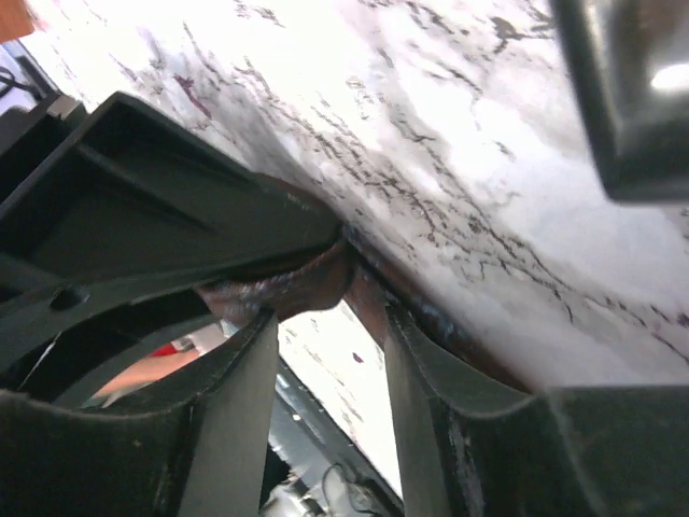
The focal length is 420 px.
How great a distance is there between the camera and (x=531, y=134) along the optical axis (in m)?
0.08

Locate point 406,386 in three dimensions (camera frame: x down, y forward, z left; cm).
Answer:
(3.2, 10.7, -1.5)

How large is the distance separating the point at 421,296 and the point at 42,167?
0.12m

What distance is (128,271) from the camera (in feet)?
0.37

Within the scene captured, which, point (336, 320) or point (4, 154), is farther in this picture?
point (336, 320)

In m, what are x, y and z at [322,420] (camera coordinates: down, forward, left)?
(0.141, 0.373, 0.022)

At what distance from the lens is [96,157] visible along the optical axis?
0.403ft

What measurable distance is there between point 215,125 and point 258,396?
0.398ft

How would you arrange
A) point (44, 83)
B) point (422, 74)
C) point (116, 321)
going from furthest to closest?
point (44, 83) → point (116, 321) → point (422, 74)

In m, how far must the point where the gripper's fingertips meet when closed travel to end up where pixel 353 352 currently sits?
0.07

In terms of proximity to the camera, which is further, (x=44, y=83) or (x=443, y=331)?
(x=44, y=83)

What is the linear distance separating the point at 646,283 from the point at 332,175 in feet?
0.30

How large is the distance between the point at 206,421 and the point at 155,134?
0.325 ft

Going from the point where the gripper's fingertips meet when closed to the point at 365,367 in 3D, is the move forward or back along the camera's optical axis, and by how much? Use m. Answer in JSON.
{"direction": "forward", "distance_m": 0.066}

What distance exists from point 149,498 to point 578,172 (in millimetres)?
88

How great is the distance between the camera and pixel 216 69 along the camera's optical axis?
15.5cm

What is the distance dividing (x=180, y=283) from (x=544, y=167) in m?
0.10

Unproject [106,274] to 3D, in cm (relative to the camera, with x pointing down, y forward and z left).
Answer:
(0.4, 11.1, 6.4)

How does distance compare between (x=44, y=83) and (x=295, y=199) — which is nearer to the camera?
(x=295, y=199)

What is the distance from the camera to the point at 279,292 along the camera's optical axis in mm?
133

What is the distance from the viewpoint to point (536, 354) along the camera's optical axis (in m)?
0.11

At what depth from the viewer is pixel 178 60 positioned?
0.18 meters

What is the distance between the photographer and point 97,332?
149mm

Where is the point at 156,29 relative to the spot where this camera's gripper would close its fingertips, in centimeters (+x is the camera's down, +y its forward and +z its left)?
(-11.6, 2.6, 7.4)

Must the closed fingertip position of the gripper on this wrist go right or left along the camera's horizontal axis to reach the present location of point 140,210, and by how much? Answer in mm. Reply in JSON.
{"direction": "left", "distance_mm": 57}

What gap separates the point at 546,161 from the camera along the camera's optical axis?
7.9cm

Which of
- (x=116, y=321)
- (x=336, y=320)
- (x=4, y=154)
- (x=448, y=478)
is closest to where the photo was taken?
(x=448, y=478)
